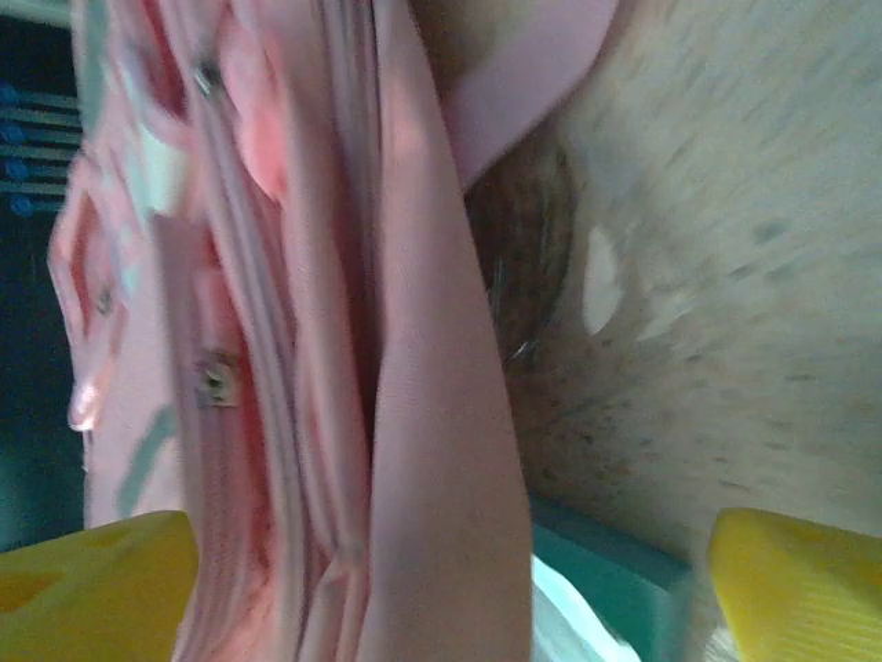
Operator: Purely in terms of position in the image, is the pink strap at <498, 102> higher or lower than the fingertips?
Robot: higher
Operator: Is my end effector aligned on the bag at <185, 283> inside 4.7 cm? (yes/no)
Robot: no
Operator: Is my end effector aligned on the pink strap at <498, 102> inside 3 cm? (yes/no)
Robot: no
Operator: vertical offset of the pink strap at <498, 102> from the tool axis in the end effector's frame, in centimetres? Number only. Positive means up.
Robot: 6.4
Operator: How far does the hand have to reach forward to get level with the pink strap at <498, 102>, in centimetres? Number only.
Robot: 9.8
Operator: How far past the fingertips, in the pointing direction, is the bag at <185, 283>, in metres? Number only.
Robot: 0.073
